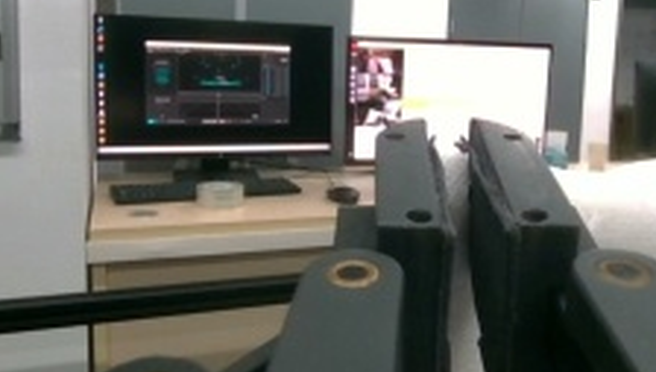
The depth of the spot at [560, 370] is 8 centimetres.
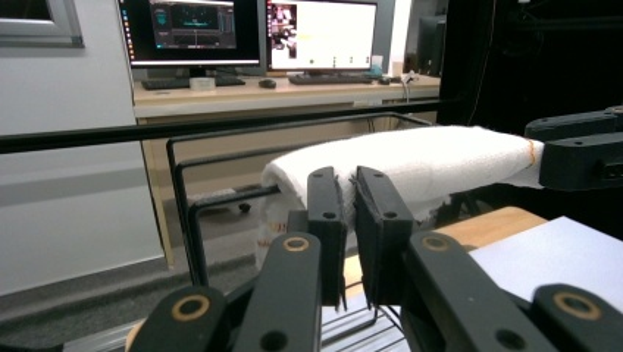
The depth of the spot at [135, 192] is 123 centimetres.
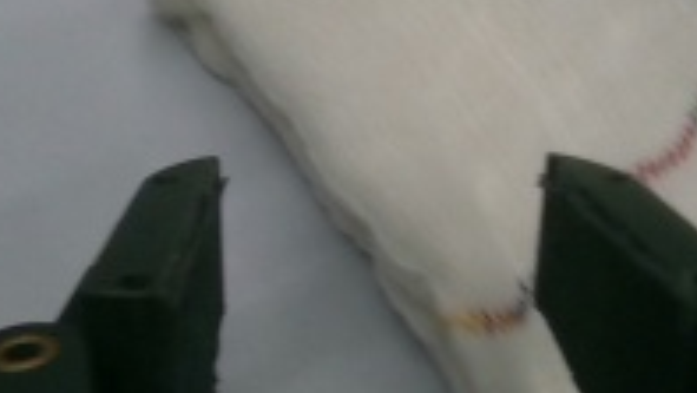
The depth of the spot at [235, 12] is 16 centimetres.
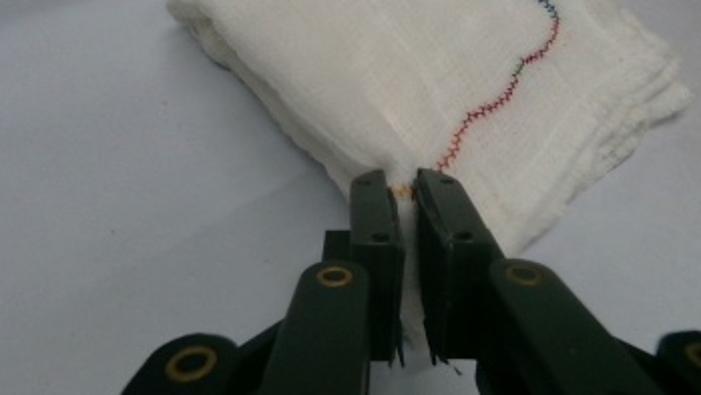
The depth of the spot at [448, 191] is 9 centimetres.
